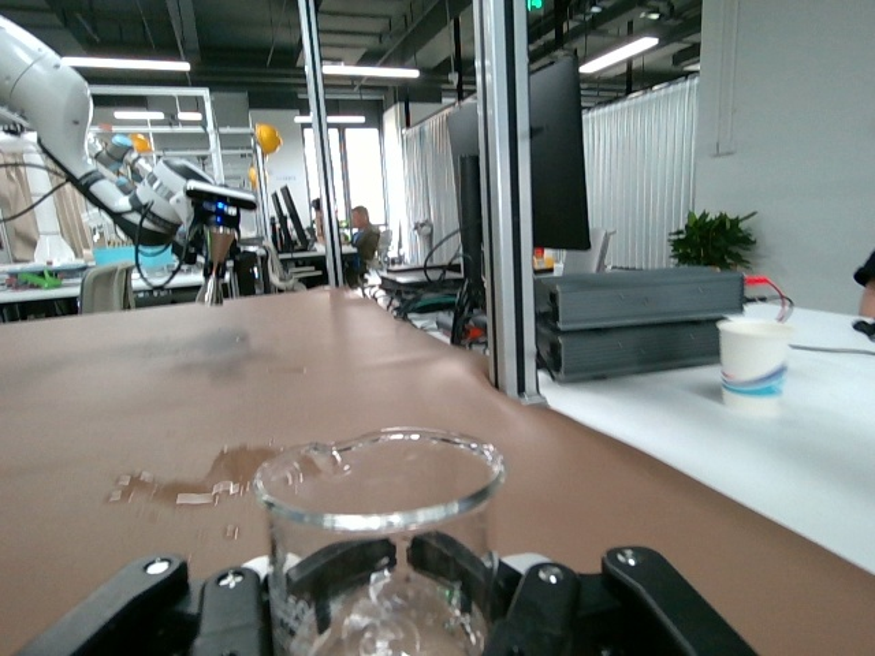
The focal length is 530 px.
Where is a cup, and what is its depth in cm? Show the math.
Pixel: (384, 563)
Endpoints: (271, 541), (488, 541)
Size in pixels = 488 - 271 = 217 px
Physical size ≈ 4.6 cm
Distance = focal length * physical size / size in pixels = 530 * 4.6 / 217 = 11.2 cm
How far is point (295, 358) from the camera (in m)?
0.831
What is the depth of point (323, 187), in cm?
157.2
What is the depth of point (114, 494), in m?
0.427
